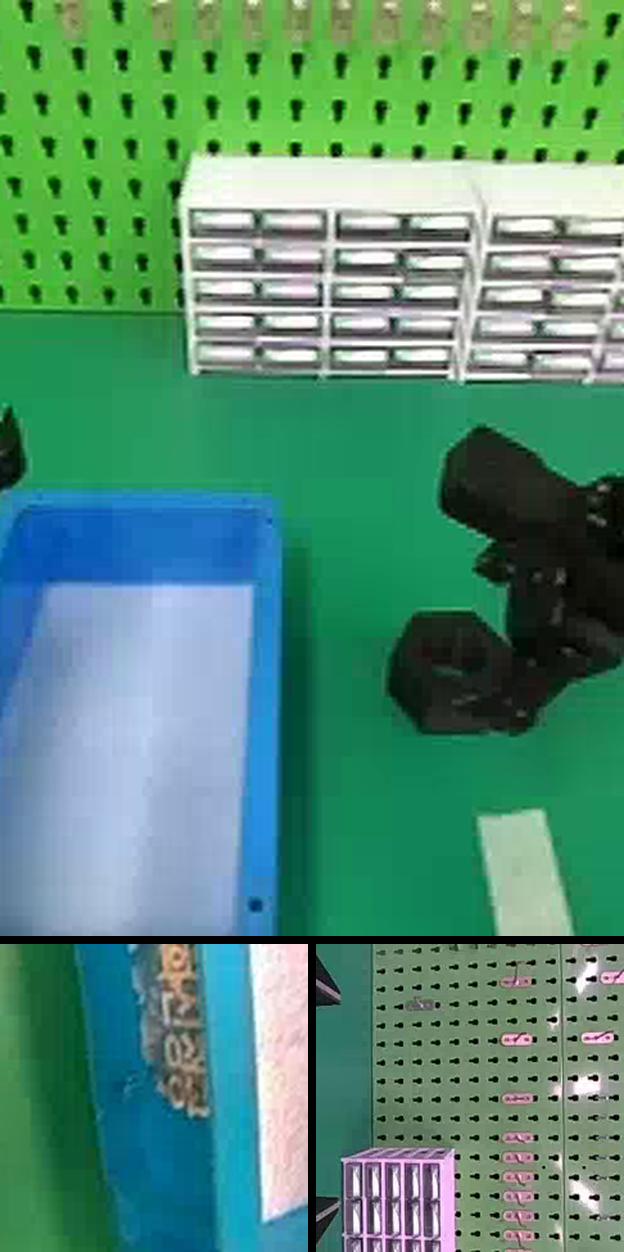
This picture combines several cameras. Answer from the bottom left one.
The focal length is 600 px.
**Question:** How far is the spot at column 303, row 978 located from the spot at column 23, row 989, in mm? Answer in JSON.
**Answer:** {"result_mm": 165}

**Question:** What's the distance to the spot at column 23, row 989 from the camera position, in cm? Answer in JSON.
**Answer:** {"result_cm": 27.6}

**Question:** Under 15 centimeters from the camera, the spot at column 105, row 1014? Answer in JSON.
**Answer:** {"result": false}

